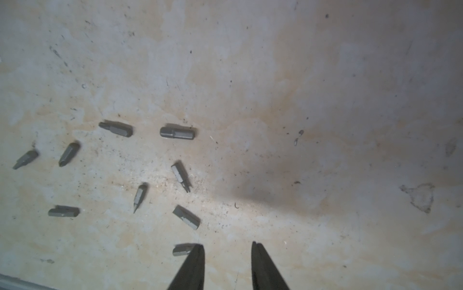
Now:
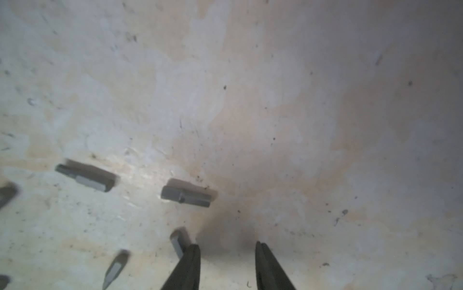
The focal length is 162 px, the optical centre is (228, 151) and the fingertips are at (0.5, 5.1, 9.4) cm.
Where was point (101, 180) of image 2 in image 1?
[124, 128]
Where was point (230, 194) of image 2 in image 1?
[208, 129]
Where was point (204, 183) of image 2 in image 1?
[188, 123]
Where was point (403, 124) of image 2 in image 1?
[330, 49]
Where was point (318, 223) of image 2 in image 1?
[281, 145]
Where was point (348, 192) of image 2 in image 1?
[299, 114]
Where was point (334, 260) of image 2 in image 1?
[303, 178]
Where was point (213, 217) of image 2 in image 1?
[199, 149]
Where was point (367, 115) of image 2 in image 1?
[298, 48]
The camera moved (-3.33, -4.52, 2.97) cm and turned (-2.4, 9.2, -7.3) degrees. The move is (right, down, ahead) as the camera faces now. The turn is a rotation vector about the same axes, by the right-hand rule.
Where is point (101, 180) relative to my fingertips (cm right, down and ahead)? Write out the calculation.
Match in image 1: (124, 128)
Lens distortion: small
Without the rotation = (124, 128) rotated by (2.4, -9.2, 7.3) degrees = (86, 101)
Shift in y = 101 - 180 = -79 px
Pixels from centre = 101 - 151 = -50 px
Depth = (focal length * move down - pixels from centre * move ahead) / shift = (162 * (-4.52) - (-50) * 2.97) / (-79) = (-732.24 - (-148.5)) / (-79) = -583.74 / (-79) = 7.4 cm
Right of the camera = (x - centre x) * depth / focal length = (101 - 228) * 7.4 / 162 = -5.8 cm
Down from the camera = (y - centre y) * depth / focal length = (180 - 151) * 7.4 / 162 = 1.3 cm
Offset = (right, down, depth) - fingertips = (-5.8, 1.3, 7.4) - (0.5, 5.1, 9.4) = (-6.3, -3.8, -2.0) cm
Between the fingers? no
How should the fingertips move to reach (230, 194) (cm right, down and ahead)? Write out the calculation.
Match in image 1: (208, 129)
Lens distortion: small
Without the rotation = (208, 129) rotated by (2.4, -9.2, 7.3) degrees = (184, 117)
Shift in y = 117 - 194 = -77 px
Pixels from centre = 117 - 151 = -34 px
Depth = (focal length * move down - pixels from centre * move ahead) / shift = (162 * (-4.52) - (-34) * 2.97) / (-77) = (-732.24 - (-100.98)) / (-77) = -631.26 / (-77) = 8.2 cm
Right of the camera ~ 0.1 cm
Down from the camera ~ 2.0 cm
Offset = (right, down, depth) - fingertips = (0.1, 2.0, 8.2) - (0.5, 5.1, 9.4) = (-0.4, -3.1, -1.2) cm
Between the fingers? no
